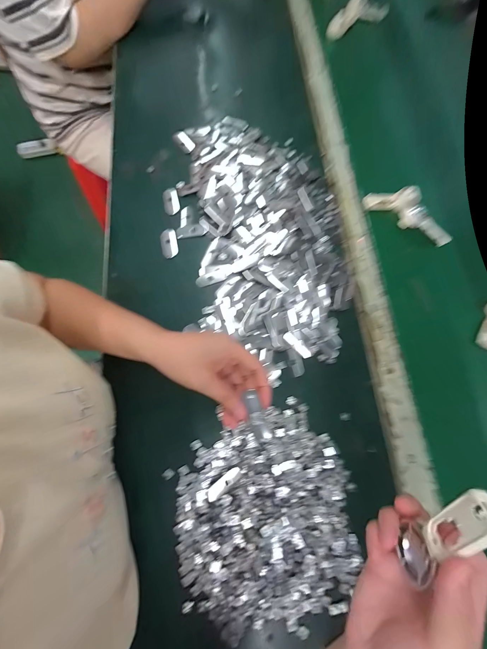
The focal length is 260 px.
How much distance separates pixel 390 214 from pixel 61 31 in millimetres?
712

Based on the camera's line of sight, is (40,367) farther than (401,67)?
No

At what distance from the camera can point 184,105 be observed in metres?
0.53

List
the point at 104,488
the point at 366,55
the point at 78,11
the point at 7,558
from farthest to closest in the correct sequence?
the point at 366,55 → the point at 78,11 → the point at 104,488 → the point at 7,558

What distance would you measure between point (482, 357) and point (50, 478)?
1.952ft

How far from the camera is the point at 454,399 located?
42.3 cm

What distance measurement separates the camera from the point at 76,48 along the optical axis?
1.838 feet

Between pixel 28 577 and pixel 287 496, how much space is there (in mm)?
266

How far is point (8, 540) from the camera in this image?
170mm

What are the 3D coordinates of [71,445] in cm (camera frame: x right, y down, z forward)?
(-15.3, 10.7, 22.8)

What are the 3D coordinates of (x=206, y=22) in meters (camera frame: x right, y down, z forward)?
(-0.084, -0.696, 0.593)

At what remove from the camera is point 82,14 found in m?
0.51

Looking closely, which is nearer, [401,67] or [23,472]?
[23,472]

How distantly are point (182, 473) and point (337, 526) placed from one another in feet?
0.69

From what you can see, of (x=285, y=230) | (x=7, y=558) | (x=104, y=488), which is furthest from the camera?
(x=285, y=230)

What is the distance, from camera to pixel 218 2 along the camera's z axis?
0.60 metres

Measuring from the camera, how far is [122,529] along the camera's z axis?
0.871 feet

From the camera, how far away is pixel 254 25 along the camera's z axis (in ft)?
2.00

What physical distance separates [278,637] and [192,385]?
326 millimetres

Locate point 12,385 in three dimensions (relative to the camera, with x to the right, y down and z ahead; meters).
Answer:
(-0.177, 0.047, 0.198)

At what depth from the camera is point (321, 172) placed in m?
0.49

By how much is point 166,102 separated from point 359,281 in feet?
1.72

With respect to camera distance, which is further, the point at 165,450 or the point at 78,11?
the point at 78,11
